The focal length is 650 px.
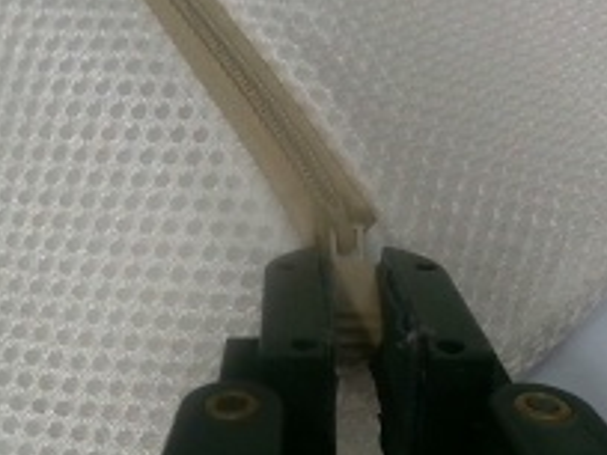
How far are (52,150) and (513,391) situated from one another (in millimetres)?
91

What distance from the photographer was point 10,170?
12.1 centimetres

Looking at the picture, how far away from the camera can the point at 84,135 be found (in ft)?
0.40

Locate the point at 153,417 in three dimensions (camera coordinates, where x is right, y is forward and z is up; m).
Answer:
(-0.025, 0.103, -0.031)

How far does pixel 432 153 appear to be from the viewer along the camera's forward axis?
0.13m

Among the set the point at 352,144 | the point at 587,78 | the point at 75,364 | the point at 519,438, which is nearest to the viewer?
the point at 519,438

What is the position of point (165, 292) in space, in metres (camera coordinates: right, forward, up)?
(-0.024, 0.109, -0.011)

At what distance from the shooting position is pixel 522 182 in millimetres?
132

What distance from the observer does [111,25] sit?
0.424 feet

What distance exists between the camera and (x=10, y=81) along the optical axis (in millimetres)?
126

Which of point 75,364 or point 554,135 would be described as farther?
point 554,135

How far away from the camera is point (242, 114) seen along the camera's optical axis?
0.399 feet

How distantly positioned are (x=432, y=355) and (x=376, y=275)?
0.03m

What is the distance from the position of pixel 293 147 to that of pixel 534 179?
5.2 cm

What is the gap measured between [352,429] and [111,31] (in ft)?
0.29

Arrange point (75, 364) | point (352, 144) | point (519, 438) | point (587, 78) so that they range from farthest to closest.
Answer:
point (587, 78)
point (352, 144)
point (75, 364)
point (519, 438)

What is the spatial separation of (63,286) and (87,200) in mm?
16

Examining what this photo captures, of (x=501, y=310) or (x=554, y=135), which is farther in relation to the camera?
(x=554, y=135)

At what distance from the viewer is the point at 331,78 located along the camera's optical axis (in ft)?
0.43

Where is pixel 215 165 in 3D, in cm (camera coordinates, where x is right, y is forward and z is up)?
(-1.6, 11.7, 1.1)

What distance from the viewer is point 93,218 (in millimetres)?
115

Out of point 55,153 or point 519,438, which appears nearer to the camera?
point 519,438

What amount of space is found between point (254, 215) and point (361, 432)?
0.135 feet
